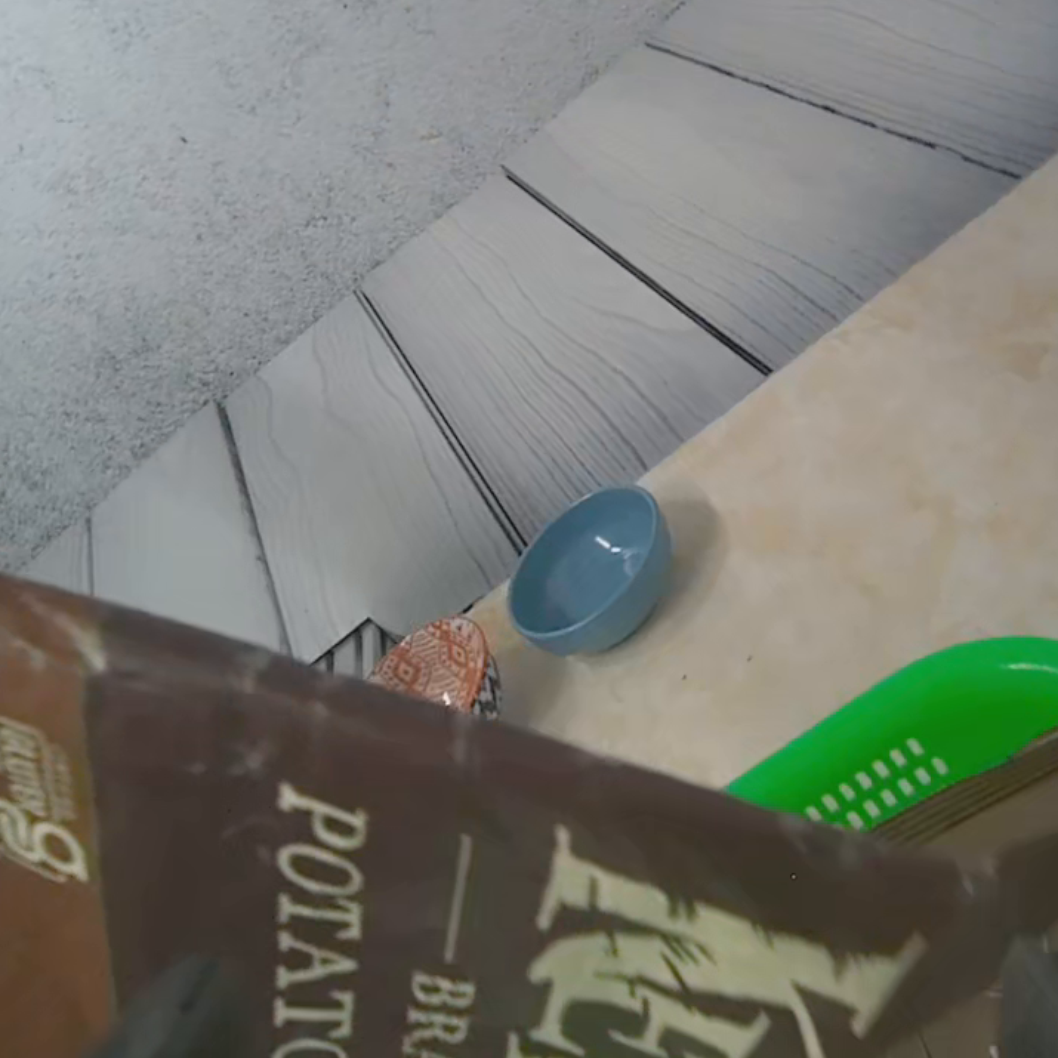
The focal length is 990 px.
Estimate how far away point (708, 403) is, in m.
0.772
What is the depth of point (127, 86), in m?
0.608
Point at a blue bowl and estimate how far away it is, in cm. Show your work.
Position in the image: (552, 579)
Endpoints: (528, 640), (658, 509)
Size in the image = sqrt((658 - 528)^2 + (640 - 509)^2) = 185 px
Physical size ≈ 11.0 cm
Depth = focal length * physical size / size in the image = 990 * 11.0 / 185 = 58.9 cm
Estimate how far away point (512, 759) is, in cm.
12.4
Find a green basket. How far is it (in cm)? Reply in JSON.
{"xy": [947, 713], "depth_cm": 34.8}
